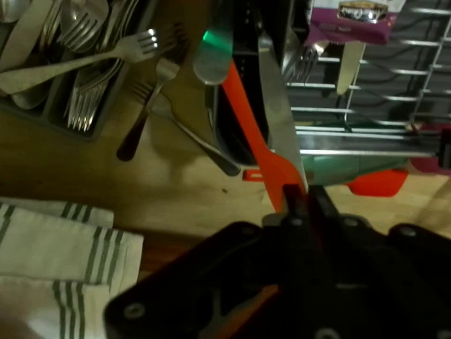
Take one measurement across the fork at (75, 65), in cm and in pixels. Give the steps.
True span ≈ 19.9 cm
Edges: (0, 88), (175, 36)
Span in the image = √((175 − 0)² + (88 − 36)²) = 183 px
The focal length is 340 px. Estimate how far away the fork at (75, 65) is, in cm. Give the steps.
Depth = focal length × true span ÷ span in the image = 340 × 19.9 ÷ 183 = 37.0 cm
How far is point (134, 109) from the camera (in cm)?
44.7
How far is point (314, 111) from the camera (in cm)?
42.5
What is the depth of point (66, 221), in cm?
37.6
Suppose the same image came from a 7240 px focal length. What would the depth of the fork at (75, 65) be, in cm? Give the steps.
Depth = focal length × true span ÷ span in the image = 7240 × 19.9 ÷ 183 = 787.3 cm
